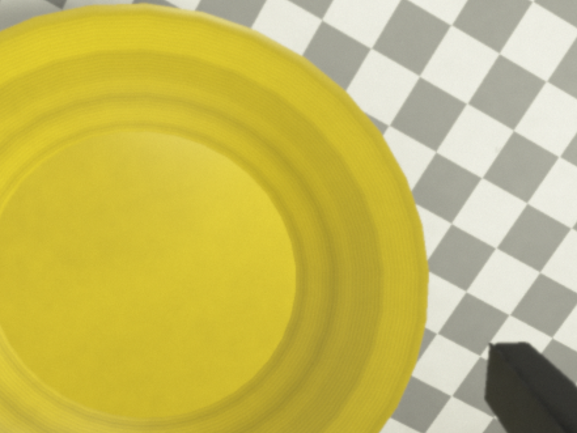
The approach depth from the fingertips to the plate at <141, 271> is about eight centimetres.
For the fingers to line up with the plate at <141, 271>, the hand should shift three centimetres left.
